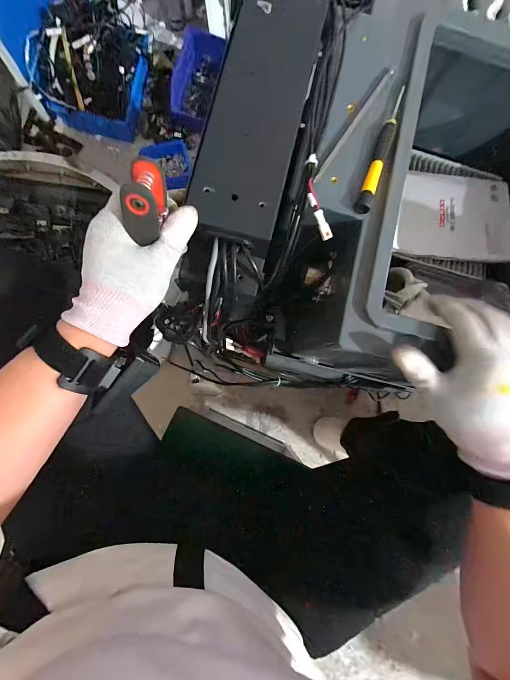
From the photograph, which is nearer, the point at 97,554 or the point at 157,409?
the point at 97,554

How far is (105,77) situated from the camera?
741mm

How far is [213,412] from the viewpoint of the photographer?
30.62 inches

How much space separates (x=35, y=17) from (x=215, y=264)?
897 mm

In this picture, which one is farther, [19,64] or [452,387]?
[19,64]

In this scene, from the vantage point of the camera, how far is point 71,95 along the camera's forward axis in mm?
739

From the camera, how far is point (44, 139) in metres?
0.814

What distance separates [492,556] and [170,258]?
1.174ft

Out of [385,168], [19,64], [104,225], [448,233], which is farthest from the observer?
[19,64]

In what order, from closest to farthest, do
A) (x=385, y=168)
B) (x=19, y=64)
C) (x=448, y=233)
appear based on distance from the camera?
(x=385, y=168) < (x=448, y=233) < (x=19, y=64)

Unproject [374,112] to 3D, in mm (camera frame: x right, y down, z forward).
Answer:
(117, -223, 285)

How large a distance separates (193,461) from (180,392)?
0.324m

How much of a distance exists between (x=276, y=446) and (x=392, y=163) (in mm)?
659

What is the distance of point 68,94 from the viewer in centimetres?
73.7

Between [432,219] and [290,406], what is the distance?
1.875 feet

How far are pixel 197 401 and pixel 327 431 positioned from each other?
372mm

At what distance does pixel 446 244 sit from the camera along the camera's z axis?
0.450 meters

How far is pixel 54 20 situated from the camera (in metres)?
0.676

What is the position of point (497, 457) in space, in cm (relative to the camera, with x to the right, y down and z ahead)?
(19.0, 9.2, 22.8)

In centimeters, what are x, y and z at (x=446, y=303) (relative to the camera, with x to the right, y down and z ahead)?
(17.7, -3.4, 26.8)

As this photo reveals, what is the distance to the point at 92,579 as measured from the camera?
0.299 metres

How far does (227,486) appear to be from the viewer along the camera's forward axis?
47.5 centimetres

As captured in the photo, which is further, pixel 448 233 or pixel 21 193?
pixel 21 193
